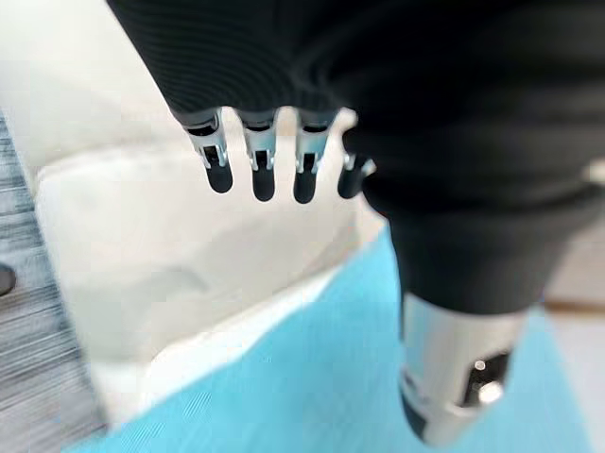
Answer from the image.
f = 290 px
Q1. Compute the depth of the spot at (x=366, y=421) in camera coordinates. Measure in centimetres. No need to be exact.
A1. approximately 15 cm

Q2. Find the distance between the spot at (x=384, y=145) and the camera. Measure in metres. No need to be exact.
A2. approximately 0.05 m

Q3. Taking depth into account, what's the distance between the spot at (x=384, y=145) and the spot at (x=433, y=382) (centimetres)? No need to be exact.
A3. approximately 5 cm

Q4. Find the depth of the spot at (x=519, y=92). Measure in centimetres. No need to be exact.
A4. approximately 4 cm

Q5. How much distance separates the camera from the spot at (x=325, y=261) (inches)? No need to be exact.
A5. approximately 14 in

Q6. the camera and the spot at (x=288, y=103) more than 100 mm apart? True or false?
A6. false

